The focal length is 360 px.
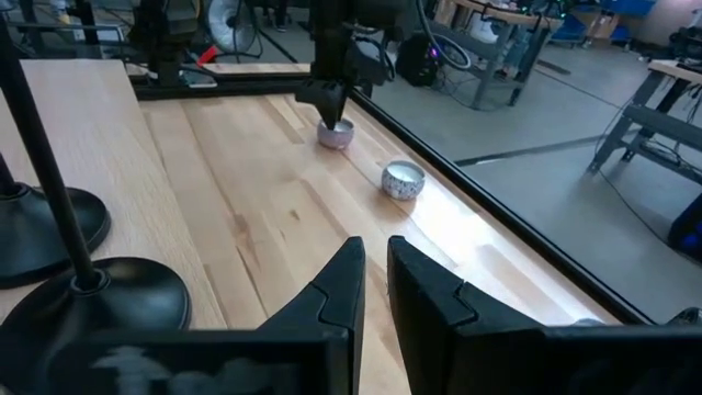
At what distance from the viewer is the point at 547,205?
7.393ft

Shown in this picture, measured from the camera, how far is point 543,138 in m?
3.06

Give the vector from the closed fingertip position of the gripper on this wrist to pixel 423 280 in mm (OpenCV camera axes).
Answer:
(5, -1, -33)

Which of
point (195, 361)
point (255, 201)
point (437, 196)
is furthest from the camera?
point (437, 196)

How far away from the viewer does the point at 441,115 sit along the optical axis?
10.081ft

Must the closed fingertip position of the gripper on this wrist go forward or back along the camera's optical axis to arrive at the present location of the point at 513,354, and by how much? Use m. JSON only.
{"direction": "back", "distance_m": 0.068}

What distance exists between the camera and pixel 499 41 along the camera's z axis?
129.63 inches

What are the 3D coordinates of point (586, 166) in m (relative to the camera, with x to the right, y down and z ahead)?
(1.886, -0.238, 2.817)

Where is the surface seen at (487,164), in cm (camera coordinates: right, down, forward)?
(99.2, -23.1, 255.5)

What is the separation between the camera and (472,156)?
256.5 centimetres

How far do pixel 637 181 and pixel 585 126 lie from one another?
950 millimetres

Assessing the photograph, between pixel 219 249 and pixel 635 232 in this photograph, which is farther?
pixel 635 232

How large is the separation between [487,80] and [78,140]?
3601mm

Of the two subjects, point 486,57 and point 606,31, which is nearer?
point 486,57

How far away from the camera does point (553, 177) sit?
2580 mm

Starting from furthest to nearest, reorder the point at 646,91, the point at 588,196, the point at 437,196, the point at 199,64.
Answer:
1. the point at 646,91
2. the point at 588,196
3. the point at 199,64
4. the point at 437,196

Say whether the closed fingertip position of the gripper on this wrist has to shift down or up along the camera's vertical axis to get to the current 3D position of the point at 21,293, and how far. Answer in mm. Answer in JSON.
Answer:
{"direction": "down", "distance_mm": 25}

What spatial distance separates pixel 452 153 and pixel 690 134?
1.65 metres

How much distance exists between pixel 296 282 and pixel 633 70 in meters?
6.58

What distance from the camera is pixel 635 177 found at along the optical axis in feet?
9.27

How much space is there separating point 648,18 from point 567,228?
462.7 centimetres

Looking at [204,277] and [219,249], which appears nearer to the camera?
[204,277]

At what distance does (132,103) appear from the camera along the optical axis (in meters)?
0.32

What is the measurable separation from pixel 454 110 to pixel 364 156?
9.413 feet

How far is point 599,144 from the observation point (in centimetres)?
323.0

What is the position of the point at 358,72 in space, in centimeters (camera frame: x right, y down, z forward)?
(1.3, -17.0, 49.4)

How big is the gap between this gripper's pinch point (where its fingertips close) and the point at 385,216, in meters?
0.38
